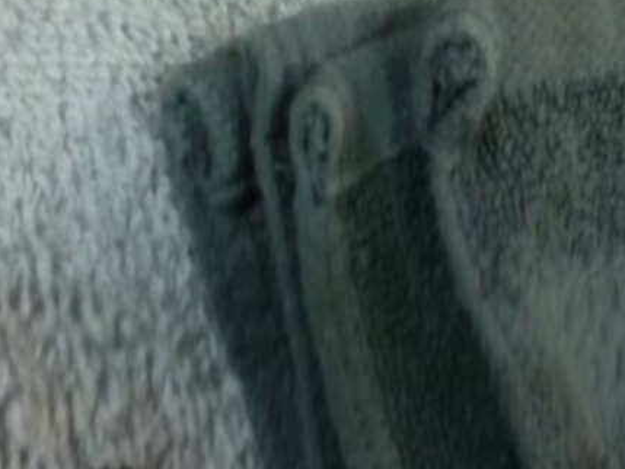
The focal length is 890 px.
Q: The spot at pixel (124, 222) is how far from the camera?
A: 11.1 centimeters
Q: How far apart are the spot at pixel (564, 72) and the spot at pixel (244, 75) in real space, point to point?
A: 4.5 centimeters
Q: How far is the spot at pixel (124, 222) located from the spot at pixel (517, 334)?
A: 5.0 centimeters
Q: what depth is the spot at pixel (517, 334) at
A: 10.8 centimeters
Q: For this image, determine the depth of the spot at pixel (493, 67).
A: 10.9 centimeters
Q: So how far away from us is the spot at pixel (564, 72) in this picture?
A: 11.7 centimeters
